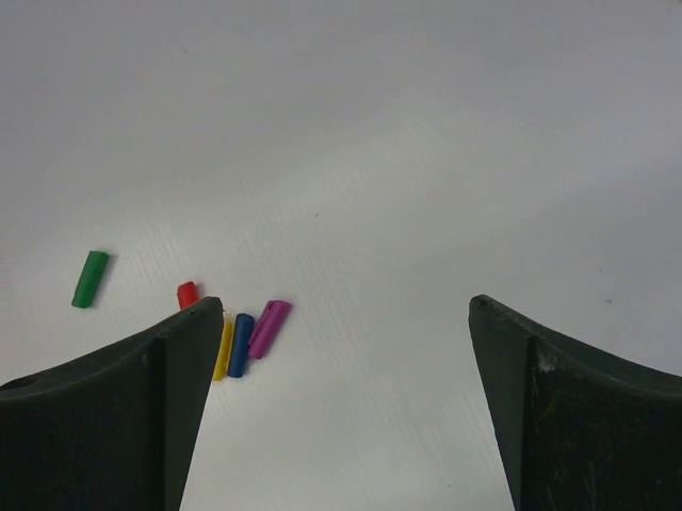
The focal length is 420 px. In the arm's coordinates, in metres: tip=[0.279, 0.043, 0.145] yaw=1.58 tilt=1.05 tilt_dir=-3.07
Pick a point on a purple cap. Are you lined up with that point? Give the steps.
Purple cap: pixel (275, 311)
Going straight down, the gripper lands at: (367, 315)
Gap right in the image ~ -0.061 m
Gap up in the image ~ 0.003 m
Image right, in the arm's axes = (cos(yaw), sin(yaw)) = (cos(1.58), sin(1.58)) = (-0.009, 1.000)
Image up, in the arm's axes = (-sin(yaw), cos(yaw)) = (-1.000, -0.009)
Move = gap right * image right + gap up * image up = -0.061 * (-0.009, 1.000) + 0.003 * (-1.000, -0.009) = (-0.002, -0.061) m
Target = tip + move = (0.279, 0.043) + (-0.002, -0.061) = (0.277, -0.018) m
Length of the move = sqrt((-0.002)**2 + (-0.061)**2) = 0.061 m
Lined up (within 0.02 m)? 0.061 >= 0.02, so no
